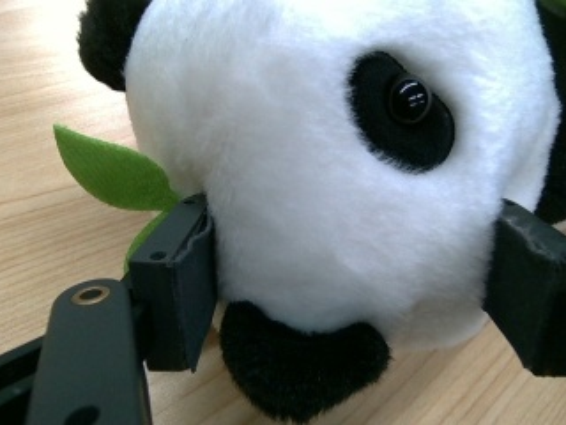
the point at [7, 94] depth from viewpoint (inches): 7.2
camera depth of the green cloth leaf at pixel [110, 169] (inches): 4.0
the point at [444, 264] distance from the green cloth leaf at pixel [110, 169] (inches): 3.5
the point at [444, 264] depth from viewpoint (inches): 3.5
